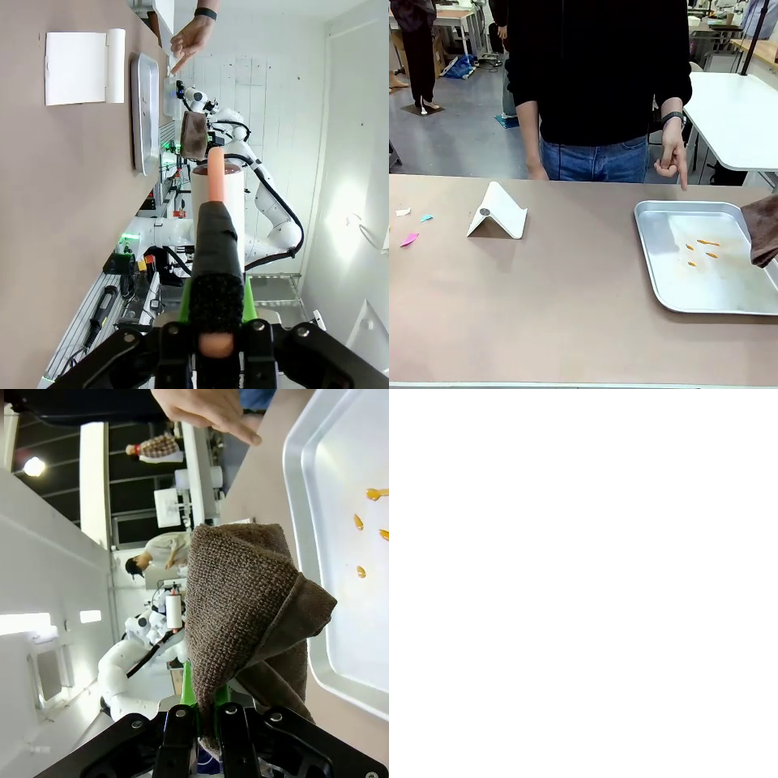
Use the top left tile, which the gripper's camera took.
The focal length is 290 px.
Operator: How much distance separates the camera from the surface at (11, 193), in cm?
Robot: 28.3 centimetres
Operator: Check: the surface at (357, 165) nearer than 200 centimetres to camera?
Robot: no
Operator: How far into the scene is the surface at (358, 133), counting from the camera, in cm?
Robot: 277.1 centimetres
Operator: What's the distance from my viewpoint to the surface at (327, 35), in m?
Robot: 3.281 metres
